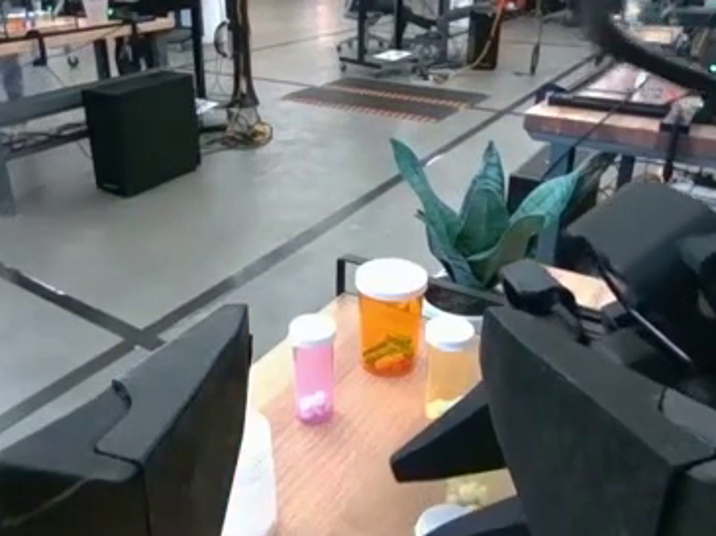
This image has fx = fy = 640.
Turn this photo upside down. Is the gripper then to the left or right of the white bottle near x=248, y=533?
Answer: left
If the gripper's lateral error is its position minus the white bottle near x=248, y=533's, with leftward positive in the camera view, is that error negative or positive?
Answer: negative
